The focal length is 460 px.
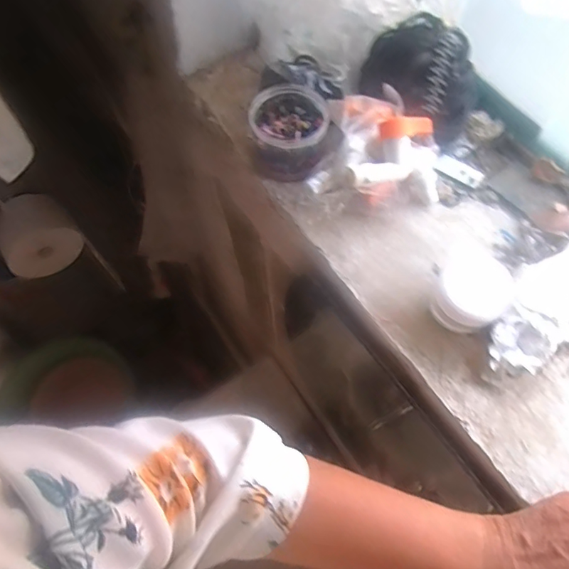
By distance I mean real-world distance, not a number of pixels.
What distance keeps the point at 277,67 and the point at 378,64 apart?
113 millimetres

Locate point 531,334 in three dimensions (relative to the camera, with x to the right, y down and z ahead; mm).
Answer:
(216, 44, 406)

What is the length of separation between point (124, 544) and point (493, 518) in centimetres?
25.4

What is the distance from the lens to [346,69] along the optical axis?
515 millimetres

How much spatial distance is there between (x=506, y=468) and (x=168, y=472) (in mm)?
280

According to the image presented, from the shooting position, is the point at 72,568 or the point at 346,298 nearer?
the point at 72,568

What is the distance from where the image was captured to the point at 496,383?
416 mm

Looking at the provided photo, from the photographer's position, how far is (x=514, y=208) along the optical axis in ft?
1.63

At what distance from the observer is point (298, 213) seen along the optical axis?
492 millimetres

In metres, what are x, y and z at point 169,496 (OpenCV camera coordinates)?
(-0.067, 0.123, 0.270)

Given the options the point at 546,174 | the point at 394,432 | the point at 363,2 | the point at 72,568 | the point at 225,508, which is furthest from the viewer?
the point at 394,432

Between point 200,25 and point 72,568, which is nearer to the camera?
point 72,568

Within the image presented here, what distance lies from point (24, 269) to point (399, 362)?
2.980 ft

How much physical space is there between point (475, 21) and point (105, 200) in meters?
1.19

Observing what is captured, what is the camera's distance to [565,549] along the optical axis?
29.5 centimetres

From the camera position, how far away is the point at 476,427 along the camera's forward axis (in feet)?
1.32

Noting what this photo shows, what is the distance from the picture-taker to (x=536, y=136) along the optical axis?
1.645 ft

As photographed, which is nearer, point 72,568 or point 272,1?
point 72,568

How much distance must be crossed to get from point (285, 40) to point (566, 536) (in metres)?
0.54

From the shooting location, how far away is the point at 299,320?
3.934ft

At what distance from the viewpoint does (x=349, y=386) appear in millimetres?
1212

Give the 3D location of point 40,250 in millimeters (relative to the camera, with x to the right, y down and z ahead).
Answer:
(-533, -74, 1016)

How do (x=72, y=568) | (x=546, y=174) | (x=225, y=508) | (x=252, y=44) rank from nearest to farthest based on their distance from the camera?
1. (x=72, y=568)
2. (x=225, y=508)
3. (x=546, y=174)
4. (x=252, y=44)
